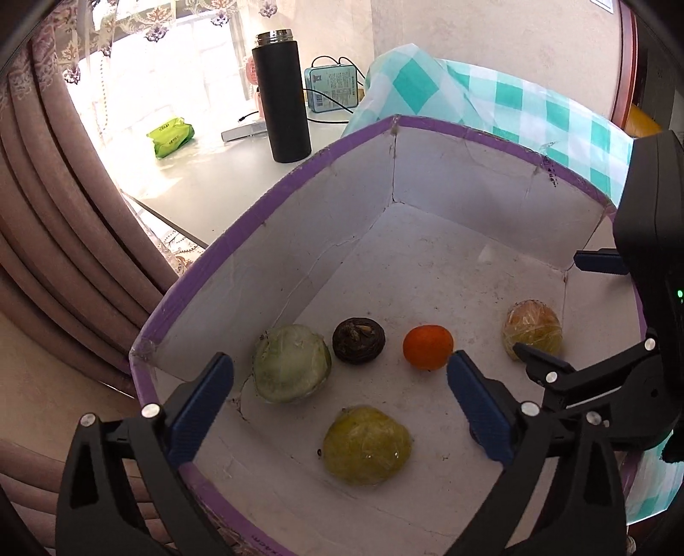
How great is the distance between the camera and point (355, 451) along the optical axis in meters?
0.143

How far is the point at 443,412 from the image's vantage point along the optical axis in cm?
17.5

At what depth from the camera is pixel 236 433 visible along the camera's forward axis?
150 millimetres

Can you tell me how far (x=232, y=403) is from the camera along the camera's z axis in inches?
7.42

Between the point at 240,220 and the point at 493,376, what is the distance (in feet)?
0.740

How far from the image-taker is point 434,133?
9.04 inches

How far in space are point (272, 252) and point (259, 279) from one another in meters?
0.021

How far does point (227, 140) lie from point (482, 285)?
58.5 cm

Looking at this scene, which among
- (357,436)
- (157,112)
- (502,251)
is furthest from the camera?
(157,112)

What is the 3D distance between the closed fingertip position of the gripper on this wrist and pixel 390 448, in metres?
0.080

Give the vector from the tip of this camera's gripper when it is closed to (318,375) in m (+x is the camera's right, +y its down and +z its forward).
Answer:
(-0.015, 0.029, 0.040)

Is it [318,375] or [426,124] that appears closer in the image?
[318,375]

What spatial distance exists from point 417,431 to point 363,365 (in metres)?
0.070

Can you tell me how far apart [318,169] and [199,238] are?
19.2cm

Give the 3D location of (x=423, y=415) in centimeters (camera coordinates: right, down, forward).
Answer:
(6.3, 10.3, 17.7)

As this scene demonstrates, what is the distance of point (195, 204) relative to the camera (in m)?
0.346

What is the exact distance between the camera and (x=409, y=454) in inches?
6.28

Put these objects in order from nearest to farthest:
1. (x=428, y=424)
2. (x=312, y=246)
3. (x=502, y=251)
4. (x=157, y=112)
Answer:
(x=428, y=424), (x=312, y=246), (x=502, y=251), (x=157, y=112)

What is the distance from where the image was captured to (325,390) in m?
0.197

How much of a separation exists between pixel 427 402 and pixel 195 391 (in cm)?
16.8

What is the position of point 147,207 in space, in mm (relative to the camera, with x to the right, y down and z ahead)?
(-352, -134, 371)

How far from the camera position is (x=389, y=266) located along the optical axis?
264 millimetres

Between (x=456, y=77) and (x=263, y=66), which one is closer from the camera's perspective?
(x=263, y=66)

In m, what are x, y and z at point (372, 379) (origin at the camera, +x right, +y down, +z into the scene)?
(0.025, 0.078, 0.199)

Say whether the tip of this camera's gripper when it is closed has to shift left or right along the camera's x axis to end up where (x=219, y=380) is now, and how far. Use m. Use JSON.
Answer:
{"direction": "left", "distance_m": 0.049}

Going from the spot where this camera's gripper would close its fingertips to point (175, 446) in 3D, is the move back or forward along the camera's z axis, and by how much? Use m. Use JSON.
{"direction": "back", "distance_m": 0.075}

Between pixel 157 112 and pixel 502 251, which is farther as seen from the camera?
pixel 157 112
